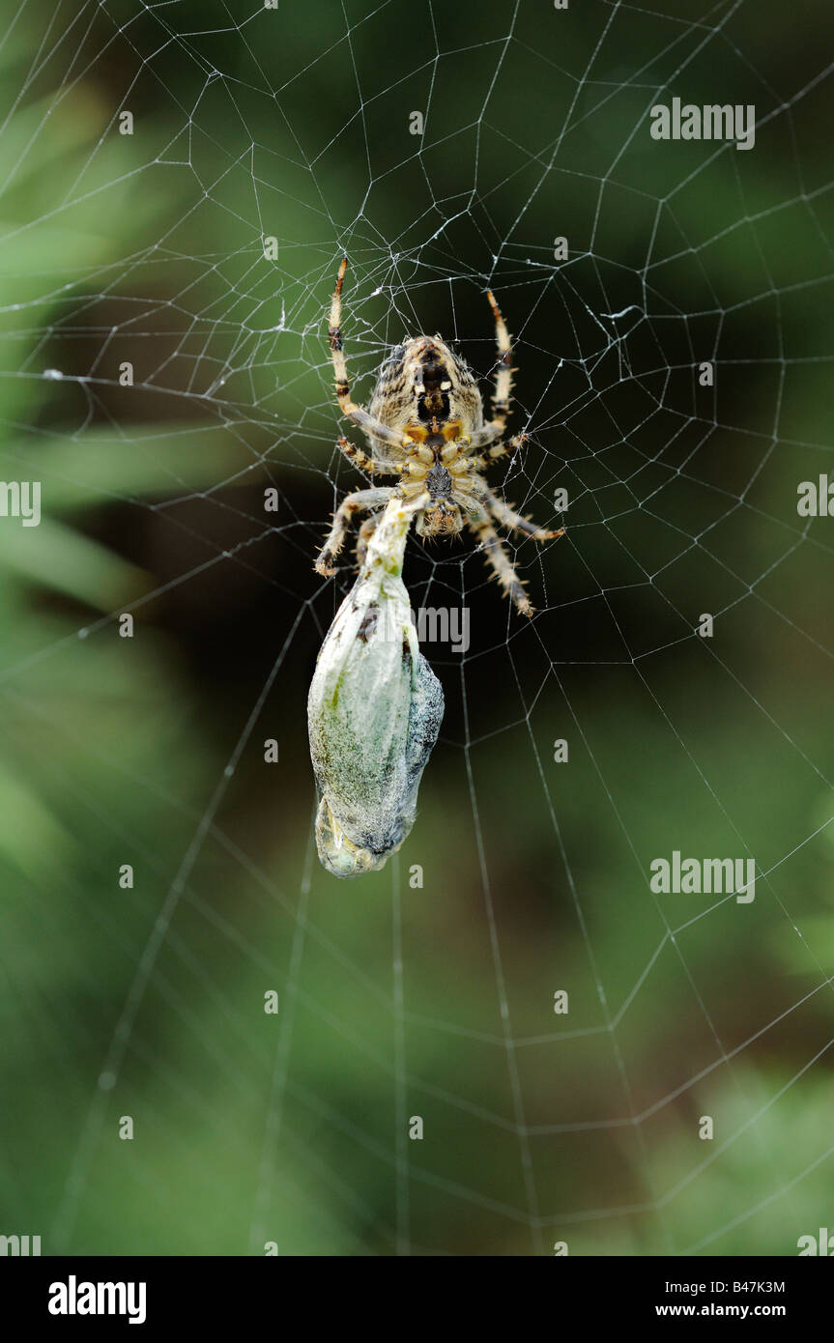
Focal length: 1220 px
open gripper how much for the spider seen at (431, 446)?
16 mm

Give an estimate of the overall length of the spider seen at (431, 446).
31 mm

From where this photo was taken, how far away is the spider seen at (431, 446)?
95 mm

